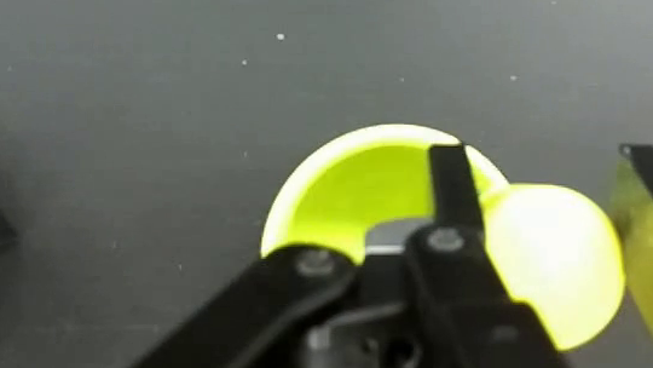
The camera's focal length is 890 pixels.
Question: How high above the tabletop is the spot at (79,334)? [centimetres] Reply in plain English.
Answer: Its height is 0.0 cm.

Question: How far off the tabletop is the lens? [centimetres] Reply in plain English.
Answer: It's 37.8 cm up.

